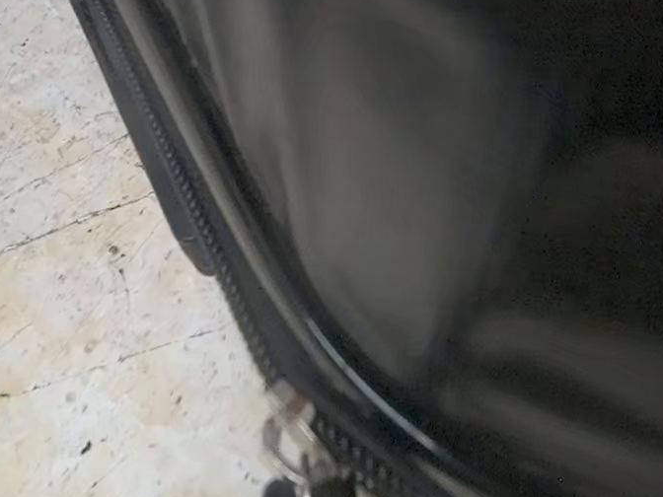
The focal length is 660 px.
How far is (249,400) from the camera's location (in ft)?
0.73

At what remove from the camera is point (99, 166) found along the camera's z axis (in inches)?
10.24

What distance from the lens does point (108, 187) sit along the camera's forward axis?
256 mm

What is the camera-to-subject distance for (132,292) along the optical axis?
0.24 m

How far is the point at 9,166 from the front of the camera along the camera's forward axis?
26.1 cm

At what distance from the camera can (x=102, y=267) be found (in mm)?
243

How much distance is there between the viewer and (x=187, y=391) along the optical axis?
0.22m
